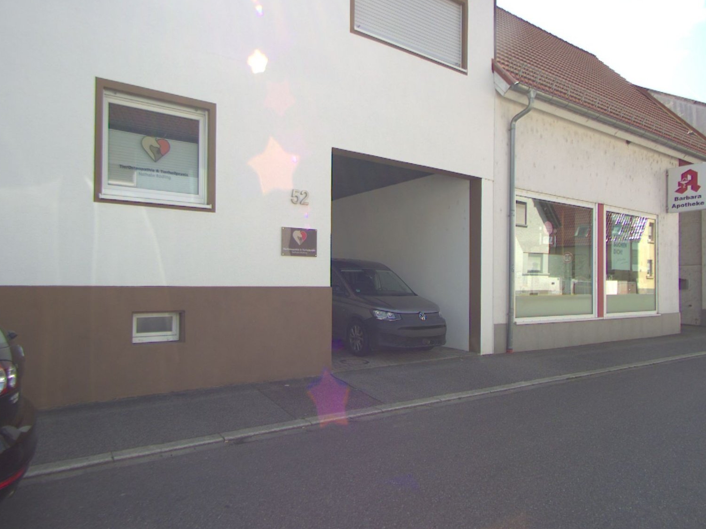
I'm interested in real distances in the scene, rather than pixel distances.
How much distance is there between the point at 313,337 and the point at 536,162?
6.76 meters

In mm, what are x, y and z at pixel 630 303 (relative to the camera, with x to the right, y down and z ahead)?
(7604, 1044, 13295)

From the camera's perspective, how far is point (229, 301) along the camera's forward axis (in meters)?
6.14

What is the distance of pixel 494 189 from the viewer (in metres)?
9.64

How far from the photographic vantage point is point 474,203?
940 cm

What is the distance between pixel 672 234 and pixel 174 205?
14919mm

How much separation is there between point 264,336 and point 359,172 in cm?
533

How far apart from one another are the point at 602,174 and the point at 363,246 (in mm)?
6296

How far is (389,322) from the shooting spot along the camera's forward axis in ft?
26.5

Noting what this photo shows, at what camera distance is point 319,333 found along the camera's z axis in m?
6.91

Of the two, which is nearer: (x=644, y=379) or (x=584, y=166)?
(x=644, y=379)

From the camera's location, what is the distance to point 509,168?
32.1ft

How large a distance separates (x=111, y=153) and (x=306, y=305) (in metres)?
3.23

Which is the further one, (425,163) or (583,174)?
(583,174)

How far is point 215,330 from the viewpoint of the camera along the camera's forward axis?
5982 mm

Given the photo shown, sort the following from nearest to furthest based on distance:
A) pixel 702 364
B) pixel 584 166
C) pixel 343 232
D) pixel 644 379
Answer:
1. pixel 644 379
2. pixel 702 364
3. pixel 584 166
4. pixel 343 232

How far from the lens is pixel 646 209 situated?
13.7m

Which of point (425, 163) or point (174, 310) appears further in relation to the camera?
point (425, 163)

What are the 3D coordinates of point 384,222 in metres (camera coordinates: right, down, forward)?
(0.77, -1.02, 11.66)

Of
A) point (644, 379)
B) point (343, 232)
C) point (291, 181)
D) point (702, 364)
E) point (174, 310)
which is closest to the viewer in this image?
point (174, 310)

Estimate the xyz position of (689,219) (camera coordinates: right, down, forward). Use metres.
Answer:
(12.16, -1.56, 17.72)

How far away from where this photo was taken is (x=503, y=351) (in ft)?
30.4

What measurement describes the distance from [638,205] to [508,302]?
252 inches
